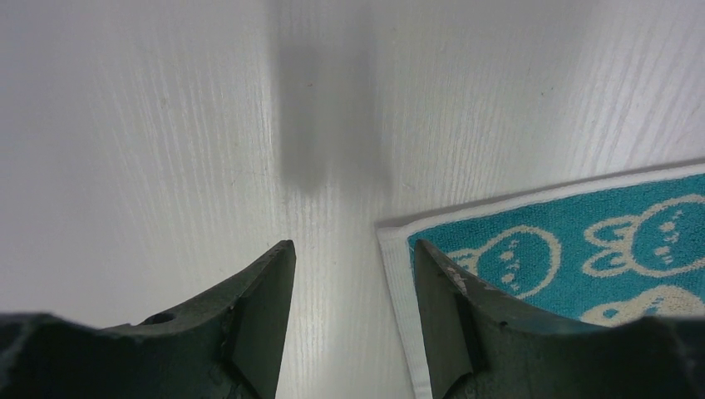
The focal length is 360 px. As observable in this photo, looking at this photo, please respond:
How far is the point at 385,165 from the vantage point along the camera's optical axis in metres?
0.163

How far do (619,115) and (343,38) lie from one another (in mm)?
121

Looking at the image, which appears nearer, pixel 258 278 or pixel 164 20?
pixel 258 278

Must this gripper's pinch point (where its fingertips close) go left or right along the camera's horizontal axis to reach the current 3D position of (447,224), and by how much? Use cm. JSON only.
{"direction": "right", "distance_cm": 4.6}

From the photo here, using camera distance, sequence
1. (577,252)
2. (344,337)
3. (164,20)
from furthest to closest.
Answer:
(344,337), (577,252), (164,20)

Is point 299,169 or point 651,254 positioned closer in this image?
point 299,169

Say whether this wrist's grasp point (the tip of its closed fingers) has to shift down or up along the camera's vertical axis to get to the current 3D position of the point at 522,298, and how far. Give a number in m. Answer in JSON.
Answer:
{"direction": "down", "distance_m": 0.035}

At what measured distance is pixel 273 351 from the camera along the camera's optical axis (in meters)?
0.109

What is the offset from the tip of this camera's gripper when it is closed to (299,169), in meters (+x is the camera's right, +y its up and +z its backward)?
(-0.025, 0.033, -0.015)

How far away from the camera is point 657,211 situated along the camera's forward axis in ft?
0.565

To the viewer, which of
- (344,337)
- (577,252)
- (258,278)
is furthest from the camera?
(344,337)

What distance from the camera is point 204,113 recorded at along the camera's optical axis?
153 mm

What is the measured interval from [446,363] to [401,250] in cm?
9.1

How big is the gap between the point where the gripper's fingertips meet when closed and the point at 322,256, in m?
0.042

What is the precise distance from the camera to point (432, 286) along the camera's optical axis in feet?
0.363

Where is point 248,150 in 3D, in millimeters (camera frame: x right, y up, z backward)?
(-49, 22, -160)

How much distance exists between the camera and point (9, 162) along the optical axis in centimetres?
16.4

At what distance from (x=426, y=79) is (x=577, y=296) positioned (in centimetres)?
14.7

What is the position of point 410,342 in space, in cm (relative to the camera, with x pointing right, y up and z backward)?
(3.1, -8.5, -21.5)

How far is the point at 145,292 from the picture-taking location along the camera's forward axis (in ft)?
0.649

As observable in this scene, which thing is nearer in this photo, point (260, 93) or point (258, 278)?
point (258, 278)

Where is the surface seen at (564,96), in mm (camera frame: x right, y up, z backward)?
(86, 44, -149)

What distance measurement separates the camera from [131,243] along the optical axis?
0.601 feet

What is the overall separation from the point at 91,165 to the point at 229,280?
0.380 ft

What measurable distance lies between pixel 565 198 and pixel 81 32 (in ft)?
0.717

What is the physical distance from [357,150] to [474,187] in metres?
0.057

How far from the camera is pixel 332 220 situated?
17.7 cm
